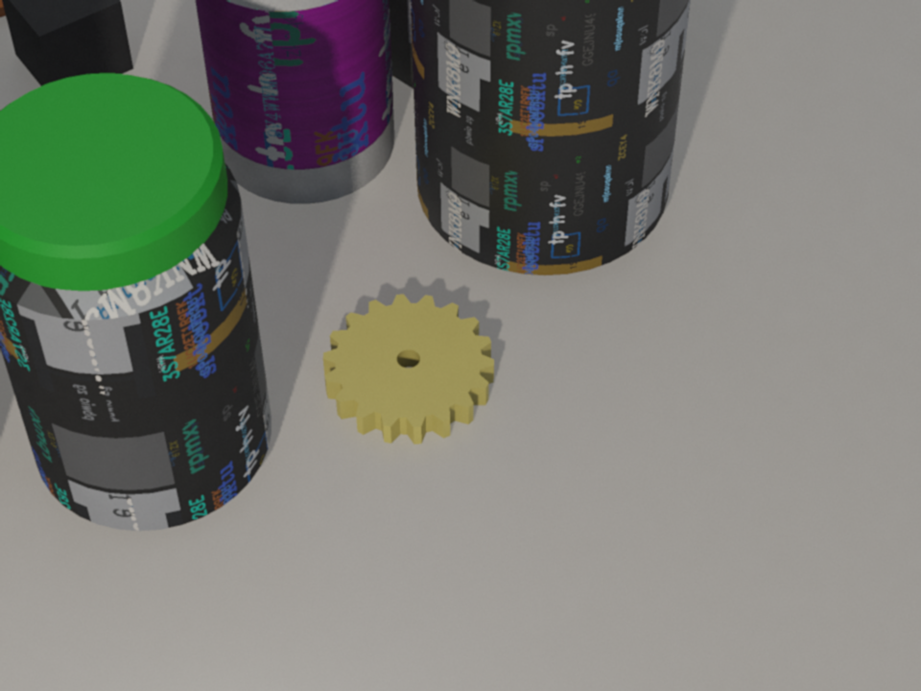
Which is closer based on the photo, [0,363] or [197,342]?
[197,342]

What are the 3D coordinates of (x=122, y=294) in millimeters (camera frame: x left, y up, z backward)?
(77, 12, -430)

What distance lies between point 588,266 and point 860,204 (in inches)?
3.56

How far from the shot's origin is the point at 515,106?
502mm

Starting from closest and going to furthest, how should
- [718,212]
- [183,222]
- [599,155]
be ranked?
[183,222]
[599,155]
[718,212]

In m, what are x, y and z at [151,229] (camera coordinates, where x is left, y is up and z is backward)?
(0.069, 0.026, -0.421)

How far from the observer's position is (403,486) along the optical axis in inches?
20.19

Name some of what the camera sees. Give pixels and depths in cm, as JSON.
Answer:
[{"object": "gear", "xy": [418, 390], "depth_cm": 52.4}]

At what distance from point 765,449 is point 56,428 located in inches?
7.51

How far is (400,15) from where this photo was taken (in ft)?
1.94

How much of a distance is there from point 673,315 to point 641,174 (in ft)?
0.14

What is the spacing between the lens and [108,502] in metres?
0.49

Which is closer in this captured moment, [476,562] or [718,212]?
[476,562]

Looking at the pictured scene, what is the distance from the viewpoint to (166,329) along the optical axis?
1.442 ft

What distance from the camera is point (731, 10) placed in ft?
2.08

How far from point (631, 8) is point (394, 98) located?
14.4 centimetres

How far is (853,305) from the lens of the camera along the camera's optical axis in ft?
1.81

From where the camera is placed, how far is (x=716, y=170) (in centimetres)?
58.7
